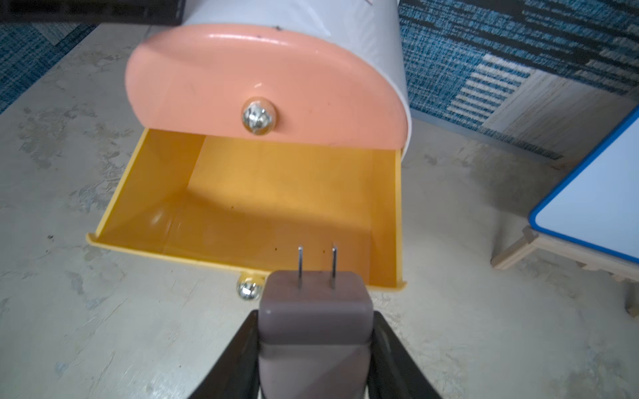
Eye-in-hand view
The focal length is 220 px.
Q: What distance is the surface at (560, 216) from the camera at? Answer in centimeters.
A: ~24.5 centimeters
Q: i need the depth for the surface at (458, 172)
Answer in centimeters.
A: ~37.7 centimeters
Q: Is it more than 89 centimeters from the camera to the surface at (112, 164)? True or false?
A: false
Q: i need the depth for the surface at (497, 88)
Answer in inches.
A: ~14.1 inches
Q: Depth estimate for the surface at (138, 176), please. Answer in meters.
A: ~0.195 meters
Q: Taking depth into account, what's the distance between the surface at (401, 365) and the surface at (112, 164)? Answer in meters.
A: ~0.486 meters
